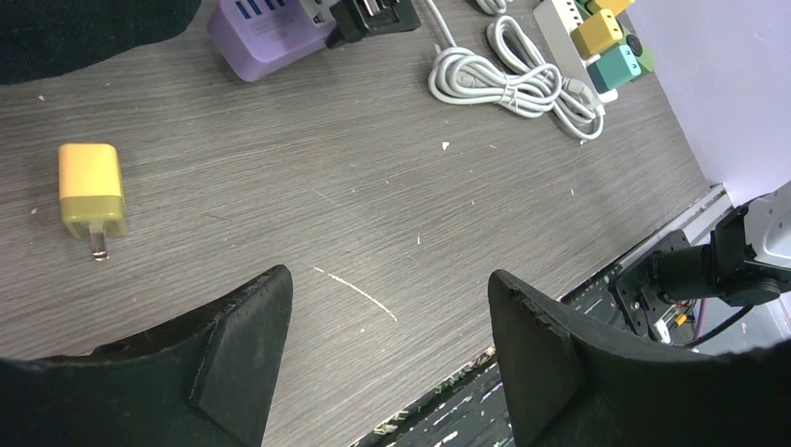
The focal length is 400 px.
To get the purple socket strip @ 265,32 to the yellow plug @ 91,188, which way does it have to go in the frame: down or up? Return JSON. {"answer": "down"}
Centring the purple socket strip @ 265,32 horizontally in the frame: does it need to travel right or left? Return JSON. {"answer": "right"}
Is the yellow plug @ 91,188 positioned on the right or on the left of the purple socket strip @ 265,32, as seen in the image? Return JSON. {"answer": "left"}
